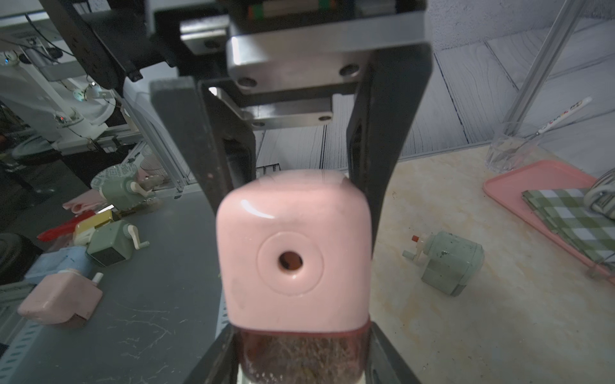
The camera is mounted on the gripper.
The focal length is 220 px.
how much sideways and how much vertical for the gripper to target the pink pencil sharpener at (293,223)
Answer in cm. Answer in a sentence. Lining up the fingers on the pink pencil sharpener at (293,223) means moving them 0.4 centimeters left and 5.1 centimeters up.
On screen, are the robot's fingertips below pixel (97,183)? Yes.
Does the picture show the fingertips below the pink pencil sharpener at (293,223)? Yes.
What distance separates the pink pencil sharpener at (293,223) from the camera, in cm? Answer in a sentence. The estimated depth of the pink pencil sharpener at (293,223) from the camera is 7.0 centimeters.
